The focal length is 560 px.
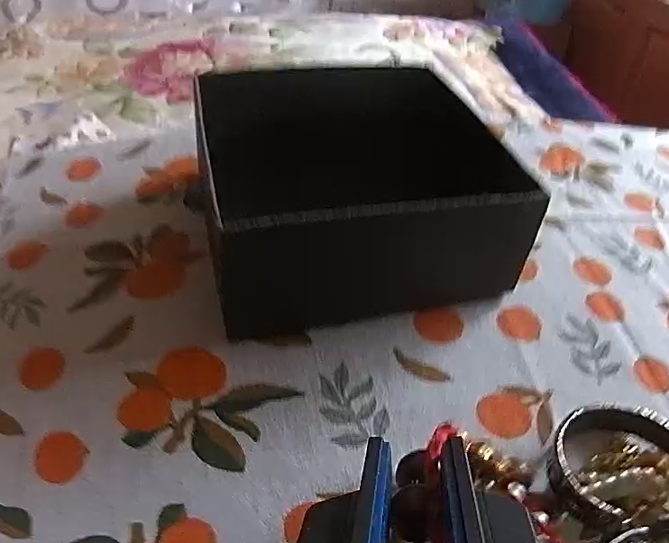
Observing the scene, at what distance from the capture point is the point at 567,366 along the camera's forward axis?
0.215m

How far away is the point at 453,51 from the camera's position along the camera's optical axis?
1.225 m

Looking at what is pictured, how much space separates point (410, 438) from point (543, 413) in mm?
54

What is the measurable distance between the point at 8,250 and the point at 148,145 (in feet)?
0.352

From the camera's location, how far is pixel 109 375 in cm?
19.7

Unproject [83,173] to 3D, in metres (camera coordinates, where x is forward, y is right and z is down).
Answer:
(0.291, -0.144, -0.057)

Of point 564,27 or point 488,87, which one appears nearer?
point 488,87

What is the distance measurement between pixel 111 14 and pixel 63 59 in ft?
3.024

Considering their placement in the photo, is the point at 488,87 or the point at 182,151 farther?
the point at 488,87

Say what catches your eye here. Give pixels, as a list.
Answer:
- open black box [363,207]

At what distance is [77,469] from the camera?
16.8 centimetres

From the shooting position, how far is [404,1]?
79.14 inches

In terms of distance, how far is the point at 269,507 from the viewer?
0.165 metres

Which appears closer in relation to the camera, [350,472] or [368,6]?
[350,472]

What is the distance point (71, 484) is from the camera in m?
0.164

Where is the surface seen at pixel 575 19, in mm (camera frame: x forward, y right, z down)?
(1720, 830, -935)

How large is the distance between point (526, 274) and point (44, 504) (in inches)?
9.01

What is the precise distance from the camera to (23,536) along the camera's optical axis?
0.148m
